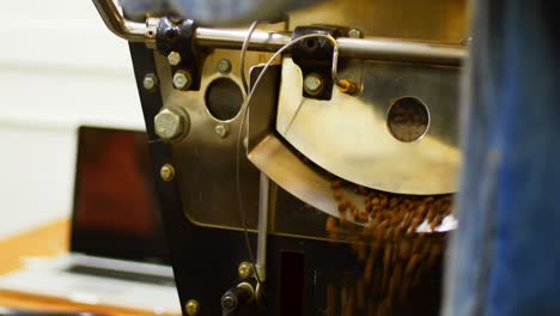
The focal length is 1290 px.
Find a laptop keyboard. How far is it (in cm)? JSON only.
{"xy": [121, 275], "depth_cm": 200.8}
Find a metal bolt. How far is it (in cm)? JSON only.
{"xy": [171, 123], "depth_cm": 131.4}
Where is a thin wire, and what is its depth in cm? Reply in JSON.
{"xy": [238, 181], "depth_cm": 131.6}
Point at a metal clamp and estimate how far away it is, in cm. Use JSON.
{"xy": [316, 59], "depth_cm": 121.6}
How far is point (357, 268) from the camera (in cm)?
127.0
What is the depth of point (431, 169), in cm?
121.8
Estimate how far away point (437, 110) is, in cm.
121.0
